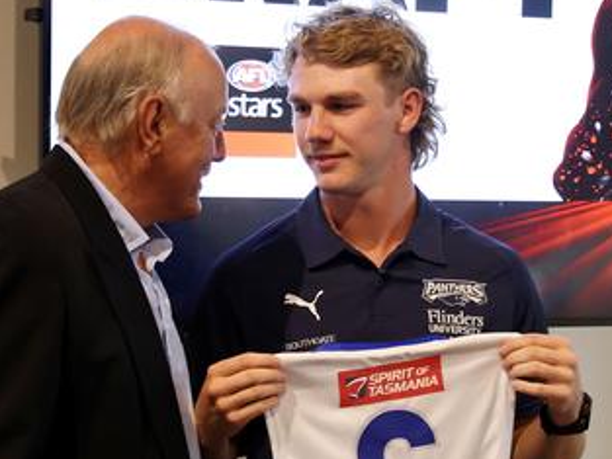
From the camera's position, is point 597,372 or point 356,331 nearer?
point 356,331

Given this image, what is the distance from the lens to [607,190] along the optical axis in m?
3.25

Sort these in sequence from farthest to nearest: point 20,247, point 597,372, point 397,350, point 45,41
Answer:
point 597,372, point 45,41, point 397,350, point 20,247

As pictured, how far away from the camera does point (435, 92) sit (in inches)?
112

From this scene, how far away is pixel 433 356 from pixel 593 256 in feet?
3.21

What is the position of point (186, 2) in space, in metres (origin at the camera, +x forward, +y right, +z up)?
(2.93, -0.26, 0.49)

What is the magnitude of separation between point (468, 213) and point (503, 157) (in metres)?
0.16

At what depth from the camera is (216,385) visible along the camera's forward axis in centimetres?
224

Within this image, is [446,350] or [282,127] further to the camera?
[282,127]

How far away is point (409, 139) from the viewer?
2666 mm

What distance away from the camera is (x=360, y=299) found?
8.03 feet

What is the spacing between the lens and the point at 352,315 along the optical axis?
7.99ft

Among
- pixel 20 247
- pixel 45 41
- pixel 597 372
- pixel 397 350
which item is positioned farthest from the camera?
pixel 597 372

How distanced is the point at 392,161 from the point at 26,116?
0.94m

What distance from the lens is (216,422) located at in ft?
7.47

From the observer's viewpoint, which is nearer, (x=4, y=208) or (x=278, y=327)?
(x=4, y=208)

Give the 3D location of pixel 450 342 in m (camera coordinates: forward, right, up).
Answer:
(2.36, 0.25, -0.20)

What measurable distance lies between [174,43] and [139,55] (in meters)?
0.06

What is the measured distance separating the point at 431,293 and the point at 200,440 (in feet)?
1.64

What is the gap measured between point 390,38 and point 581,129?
828mm

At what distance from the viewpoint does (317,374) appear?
7.68 feet

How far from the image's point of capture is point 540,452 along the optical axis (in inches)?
98.6

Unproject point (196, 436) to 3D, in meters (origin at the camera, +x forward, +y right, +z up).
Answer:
(2.20, -0.18, -0.34)
